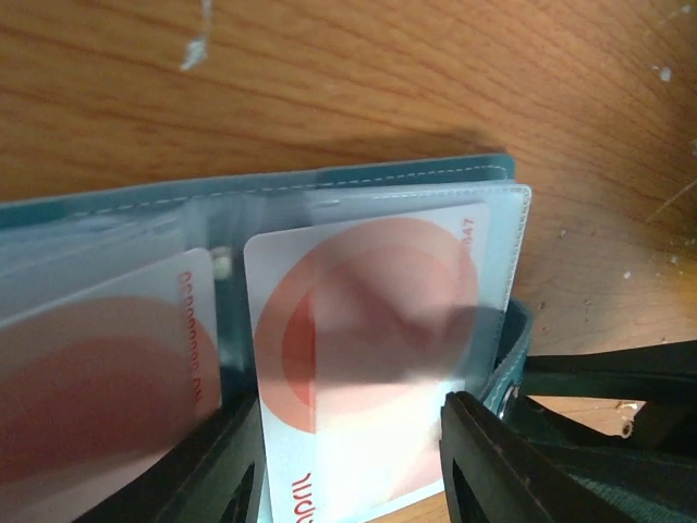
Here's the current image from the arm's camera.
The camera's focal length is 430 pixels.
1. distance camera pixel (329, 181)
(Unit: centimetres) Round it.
9 centimetres
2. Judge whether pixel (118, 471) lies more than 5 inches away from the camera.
Nope
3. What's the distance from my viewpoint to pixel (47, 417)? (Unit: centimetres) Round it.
6 centimetres
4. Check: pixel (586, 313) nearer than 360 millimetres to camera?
Yep
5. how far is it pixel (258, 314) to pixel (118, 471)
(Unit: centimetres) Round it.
4 centimetres
